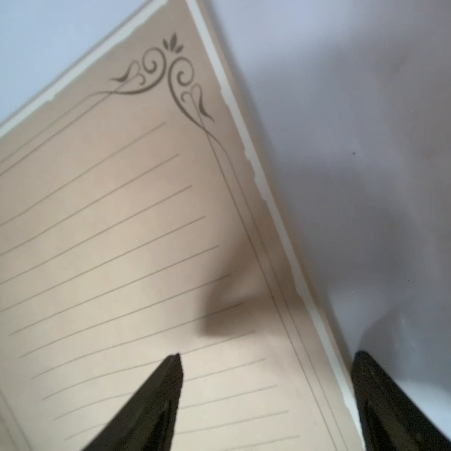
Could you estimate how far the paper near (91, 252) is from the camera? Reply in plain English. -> I'd estimate 11.1 cm.
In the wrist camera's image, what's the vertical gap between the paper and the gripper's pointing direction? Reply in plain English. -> 2.7 cm up in the wrist view.
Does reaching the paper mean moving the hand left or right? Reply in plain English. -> Confirmed: left.
